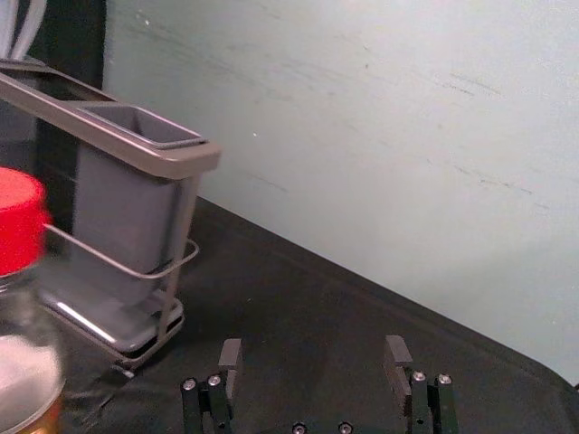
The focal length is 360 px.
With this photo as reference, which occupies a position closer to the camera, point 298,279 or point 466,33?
point 298,279

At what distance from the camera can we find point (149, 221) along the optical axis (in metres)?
0.22

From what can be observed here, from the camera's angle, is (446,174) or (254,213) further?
(254,213)

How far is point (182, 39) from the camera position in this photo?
0.80m

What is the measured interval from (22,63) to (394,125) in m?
0.60

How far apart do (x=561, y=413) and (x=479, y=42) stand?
561 millimetres

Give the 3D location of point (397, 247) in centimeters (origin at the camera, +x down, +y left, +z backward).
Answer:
(6.4, -23.7, -77.5)

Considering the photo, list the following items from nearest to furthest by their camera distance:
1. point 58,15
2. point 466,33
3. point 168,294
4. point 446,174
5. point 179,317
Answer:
point 168,294, point 179,317, point 466,33, point 446,174, point 58,15

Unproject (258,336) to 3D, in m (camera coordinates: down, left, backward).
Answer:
(0.110, 0.028, -0.328)

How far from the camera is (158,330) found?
0.880 ft

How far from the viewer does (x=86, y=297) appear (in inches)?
11.01

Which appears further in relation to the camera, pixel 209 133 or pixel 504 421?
pixel 209 133

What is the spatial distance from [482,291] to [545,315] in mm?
123

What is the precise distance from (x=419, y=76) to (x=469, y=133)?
0.461 ft

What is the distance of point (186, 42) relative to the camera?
31.22 inches

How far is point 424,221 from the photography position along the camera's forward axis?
0.74 metres

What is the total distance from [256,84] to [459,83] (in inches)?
15.80

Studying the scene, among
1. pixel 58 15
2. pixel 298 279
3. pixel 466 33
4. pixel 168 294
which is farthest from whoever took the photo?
pixel 58 15

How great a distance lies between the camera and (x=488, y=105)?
0.63 m

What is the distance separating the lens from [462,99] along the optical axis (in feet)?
2.11

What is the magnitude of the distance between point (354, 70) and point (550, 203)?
442 millimetres

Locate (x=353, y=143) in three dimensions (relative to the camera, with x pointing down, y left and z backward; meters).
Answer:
(-0.154, -0.133, -0.737)

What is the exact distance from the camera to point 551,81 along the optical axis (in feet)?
1.94
